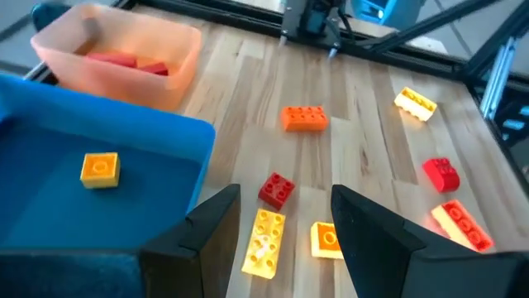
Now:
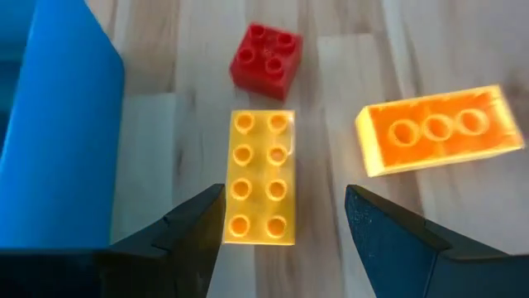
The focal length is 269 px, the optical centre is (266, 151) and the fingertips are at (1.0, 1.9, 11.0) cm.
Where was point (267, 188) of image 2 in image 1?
[268, 246]
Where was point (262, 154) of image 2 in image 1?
[269, 230]
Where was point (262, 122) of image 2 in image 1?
[271, 217]
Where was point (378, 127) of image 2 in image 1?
[320, 232]
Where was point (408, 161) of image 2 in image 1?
[329, 250]
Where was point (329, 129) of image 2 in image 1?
[298, 229]
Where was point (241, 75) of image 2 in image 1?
[266, 194]
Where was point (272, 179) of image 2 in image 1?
[271, 242]
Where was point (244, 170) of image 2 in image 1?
[259, 235]
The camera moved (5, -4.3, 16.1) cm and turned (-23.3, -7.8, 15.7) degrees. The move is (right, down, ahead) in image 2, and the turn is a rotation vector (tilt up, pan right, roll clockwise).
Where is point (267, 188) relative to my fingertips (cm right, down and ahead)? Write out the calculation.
Same point in image 1: (268, 246)
Lens distortion: small
Corrected for the turn = (268, 246) rotated by (23.3, 7.8, -15.7) degrees = (314, 126)
Shift in y = 126 - 188 = -62 px
Pixels from centre = 126 - 151 = -25 px
Depth = (focal length · move down - pixels from centre · move ahead) / shift = (269 · (-4.3) - (-25) · 16.1) / (-62) = (-1156.7 - (-402.5)) / (-62) = -754.2 / (-62) = 12.2 cm
Right of the camera = (x - centre x) · depth / focal length = (267 - 266) · 12.2 / 269 = 0.0 cm
Down from the camera = (y - centre y) · depth / focal length = (188 - 151) · 12.2 / 269 = 1.7 cm
From the fingertips = (right, down, depth) - fingertips = (0.0, 1.7, 12.2) - (1.0, 1.9, 11.0) = (-1.0, -0.2, 1.2) cm
Between the fingers? maybe
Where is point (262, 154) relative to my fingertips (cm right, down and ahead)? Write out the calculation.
Same point in image 1: (269, 230)
Lens distortion: small
Corrected for the turn = (269, 230) rotated by (23.3, 7.8, -15.7) degrees = (311, 111)
Shift in x = 311 - 262 = 49 px
Pixels from centre = 311 - 266 = 45 px
Depth = (focal length · move right - pixels from centre · move ahead) / shift = (269 · 5 - 45 · 16.1) / 49 = (1345 - 724.5) / 49 = 620.5 / 49 = 12.7 cm
Right of the camera = (x - centre x) · depth / focal length = (262 - 266) · 12.7 / 269 = -0.2 cm
Down from the camera = (y - centre y) · depth / focal length = (154 - 151) · 12.7 / 269 = 0.1 cm
From the fingertips = (right, down, depth) - fingertips = (-0.2, 0.1, 12.7) - (1.0, 1.9, 11.0) = (-1.2, -1.8, 1.7) cm
Between the fingers? no
